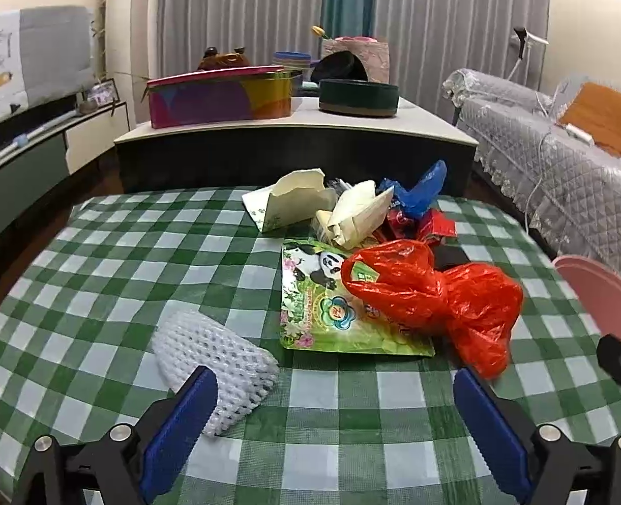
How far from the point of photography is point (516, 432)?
56 mm

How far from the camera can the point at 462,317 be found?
0.196 meters

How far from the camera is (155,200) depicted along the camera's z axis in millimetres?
440

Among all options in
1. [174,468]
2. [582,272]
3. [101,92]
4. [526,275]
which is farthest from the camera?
[101,92]

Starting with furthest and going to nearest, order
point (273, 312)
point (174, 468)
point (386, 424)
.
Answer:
point (273, 312) → point (386, 424) → point (174, 468)

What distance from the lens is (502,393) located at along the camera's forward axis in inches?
7.24

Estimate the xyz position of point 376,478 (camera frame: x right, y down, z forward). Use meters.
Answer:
(0.036, 0.130, 0.144)

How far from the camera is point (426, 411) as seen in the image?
0.594ft

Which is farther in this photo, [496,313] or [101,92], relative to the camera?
[101,92]

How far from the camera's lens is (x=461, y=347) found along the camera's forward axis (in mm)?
201

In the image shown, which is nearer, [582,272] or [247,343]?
[247,343]

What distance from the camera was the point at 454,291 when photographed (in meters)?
0.206

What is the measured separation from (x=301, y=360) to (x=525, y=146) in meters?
1.199

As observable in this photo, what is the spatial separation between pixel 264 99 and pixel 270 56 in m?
1.883

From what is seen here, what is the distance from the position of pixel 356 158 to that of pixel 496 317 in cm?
32.1

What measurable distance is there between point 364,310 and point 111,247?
316 mm

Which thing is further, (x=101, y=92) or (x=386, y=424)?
(x=101, y=92)

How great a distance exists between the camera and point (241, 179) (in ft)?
1.551

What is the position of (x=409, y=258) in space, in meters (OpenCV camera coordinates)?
(0.070, 0.004, 0.216)

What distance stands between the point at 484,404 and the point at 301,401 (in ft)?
0.469

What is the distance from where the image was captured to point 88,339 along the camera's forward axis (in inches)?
8.72

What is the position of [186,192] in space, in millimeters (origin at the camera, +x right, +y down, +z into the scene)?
(-193, -95, 456)

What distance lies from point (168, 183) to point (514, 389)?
53.7 centimetres
